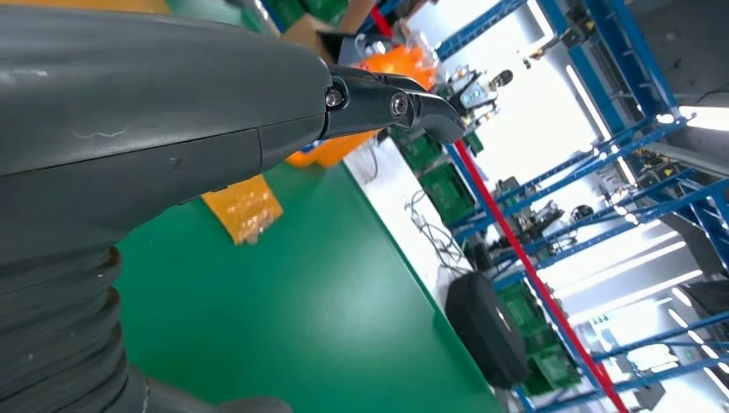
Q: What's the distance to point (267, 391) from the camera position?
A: 38.7 centimetres
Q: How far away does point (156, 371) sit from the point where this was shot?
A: 31.0 centimetres
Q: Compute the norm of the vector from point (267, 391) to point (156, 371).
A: 12.0 centimetres
